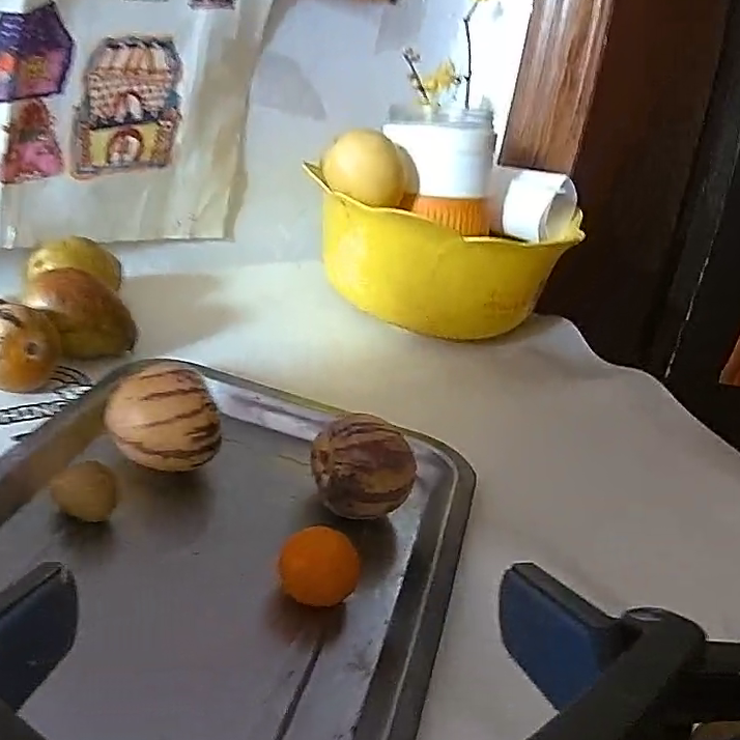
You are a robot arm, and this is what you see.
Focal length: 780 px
1. Suppose two grippers wait at opposite side edges of the image. Which one, right or left, has the longer reach to the striped melon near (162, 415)?
Right.
2. Before grasping, the arm should get the striped melon into the image centre. Should the camera yaw left or right?
Left.
3. When a scanner sweeps this picture from top to bottom, does it reach the round orange near (317, 560) later than the striped melon?
Yes.
4. Does a band rising from the image's bottom edge touch the round orange near (317, 560) before it touches the striped melon?
Yes.
